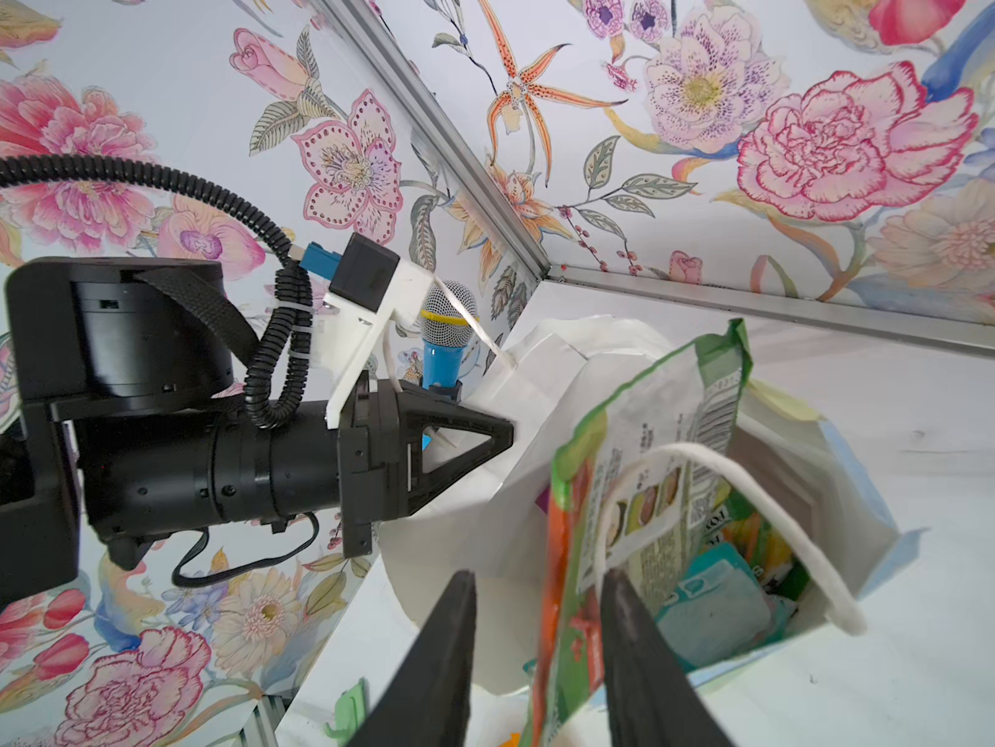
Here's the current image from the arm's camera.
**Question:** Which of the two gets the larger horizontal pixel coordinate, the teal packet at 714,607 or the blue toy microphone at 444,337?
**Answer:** The teal packet

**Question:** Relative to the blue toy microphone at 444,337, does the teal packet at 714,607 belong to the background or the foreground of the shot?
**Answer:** The foreground

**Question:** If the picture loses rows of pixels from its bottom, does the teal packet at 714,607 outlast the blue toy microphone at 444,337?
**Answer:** No

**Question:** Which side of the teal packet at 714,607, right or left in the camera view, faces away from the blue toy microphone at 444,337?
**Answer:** Right

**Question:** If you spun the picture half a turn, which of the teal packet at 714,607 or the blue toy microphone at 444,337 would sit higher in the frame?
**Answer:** The teal packet

